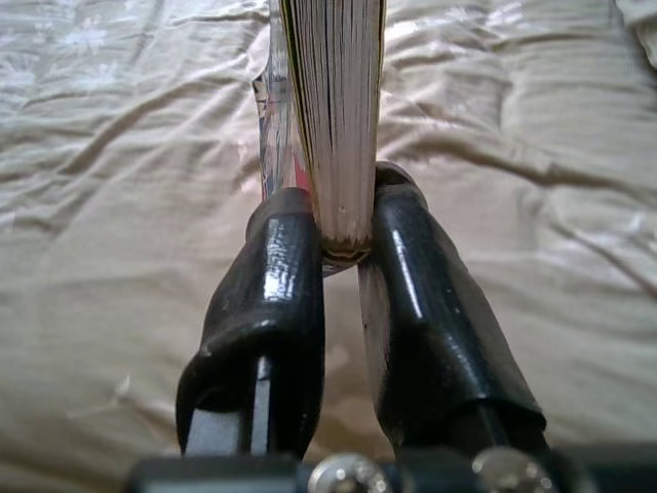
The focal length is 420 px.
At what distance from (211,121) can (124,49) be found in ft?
0.70

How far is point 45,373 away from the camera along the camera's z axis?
312mm

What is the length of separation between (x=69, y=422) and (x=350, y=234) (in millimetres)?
319

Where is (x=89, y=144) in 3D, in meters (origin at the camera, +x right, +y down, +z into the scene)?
(-0.247, -0.104, 0.436)

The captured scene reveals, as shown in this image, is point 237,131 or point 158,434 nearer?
point 158,434

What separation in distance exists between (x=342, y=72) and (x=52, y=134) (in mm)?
506

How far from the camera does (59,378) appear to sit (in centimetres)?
30.9

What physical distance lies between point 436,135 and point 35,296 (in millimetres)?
380

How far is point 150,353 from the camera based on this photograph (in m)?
0.31

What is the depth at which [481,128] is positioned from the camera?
1.271 feet

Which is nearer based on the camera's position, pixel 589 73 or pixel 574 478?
pixel 574 478

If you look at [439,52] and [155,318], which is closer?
[155,318]

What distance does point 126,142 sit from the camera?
435 mm

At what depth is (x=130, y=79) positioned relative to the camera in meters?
0.50

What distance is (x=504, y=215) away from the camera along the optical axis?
0.33m

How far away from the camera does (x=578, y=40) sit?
438mm

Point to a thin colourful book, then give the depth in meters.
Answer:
[335, 102], 0.066 meters

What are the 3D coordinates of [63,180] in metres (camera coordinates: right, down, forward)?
(-0.263, -0.063, 0.416)
